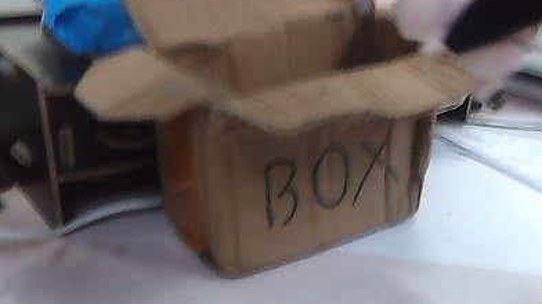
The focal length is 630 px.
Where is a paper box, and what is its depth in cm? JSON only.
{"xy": [291, 101], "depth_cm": 34.8}
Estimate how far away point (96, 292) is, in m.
0.409
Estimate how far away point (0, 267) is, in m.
0.428
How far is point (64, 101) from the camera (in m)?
0.427
